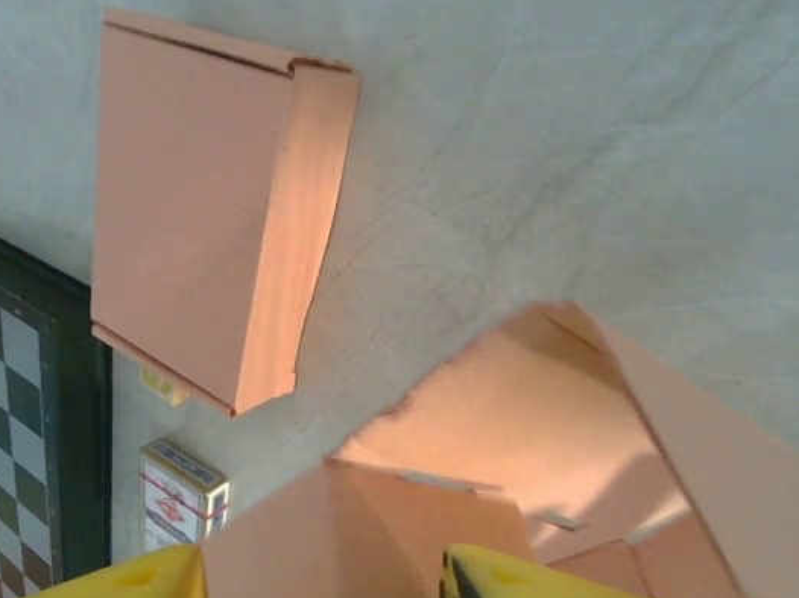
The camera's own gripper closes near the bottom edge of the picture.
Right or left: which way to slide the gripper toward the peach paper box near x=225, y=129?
Left.

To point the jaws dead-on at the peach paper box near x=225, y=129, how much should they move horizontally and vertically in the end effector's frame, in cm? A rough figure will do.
Left by 3 cm, up by 5 cm.

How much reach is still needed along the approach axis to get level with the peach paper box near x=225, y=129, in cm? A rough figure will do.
17 cm.

